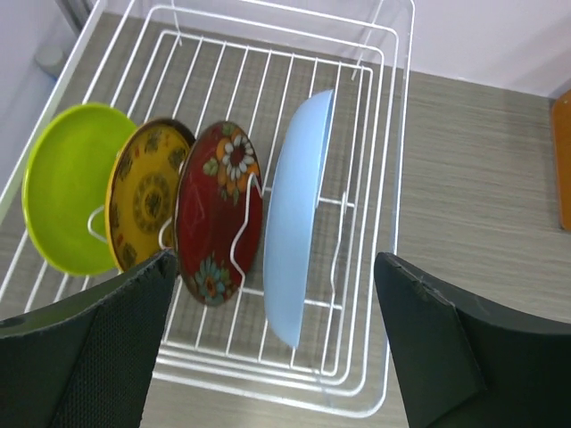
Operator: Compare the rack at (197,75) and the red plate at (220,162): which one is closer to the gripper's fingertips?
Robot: the red plate
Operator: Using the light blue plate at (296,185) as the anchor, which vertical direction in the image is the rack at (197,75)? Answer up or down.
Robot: up
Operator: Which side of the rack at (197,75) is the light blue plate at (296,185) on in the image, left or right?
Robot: right
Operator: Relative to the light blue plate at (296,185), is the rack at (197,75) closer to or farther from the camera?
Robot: farther
